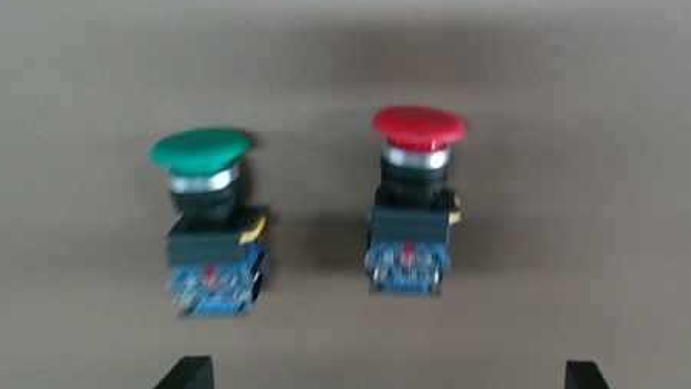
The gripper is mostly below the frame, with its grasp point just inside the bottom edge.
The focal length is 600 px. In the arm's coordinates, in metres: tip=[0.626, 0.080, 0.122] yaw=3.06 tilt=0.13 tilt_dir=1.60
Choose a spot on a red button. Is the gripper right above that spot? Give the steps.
Red button: at (418, 195)
Where the gripper would land: (403, 245)
Offset right in the picture ≈ 0.007 m
Offset up in the picture ≈ 0.022 m
Picture right, in the arm's axes = (cos(yaw), sin(yaw)) = (cos(3.06), sin(3.06)) = (-0.997, 0.082)
Picture up, in the arm's axes = (-sin(yaw), cos(yaw)) = (-0.082, -0.997)
Move = offset right × picture right + offset up × picture up = 0.007 × (-0.997, 0.082) + 0.022 × (-0.082, -0.997) = (-0.009, -0.021) m
Target = tip + move = (0.626, 0.080) + (-0.009, -0.021) = (0.617, 0.059) m
Distance to move = √((-0.009)² + (-0.021)²) = 0.023 m
Lined up (within 0.02 m)? 0.023 ≥ 0.02, so no
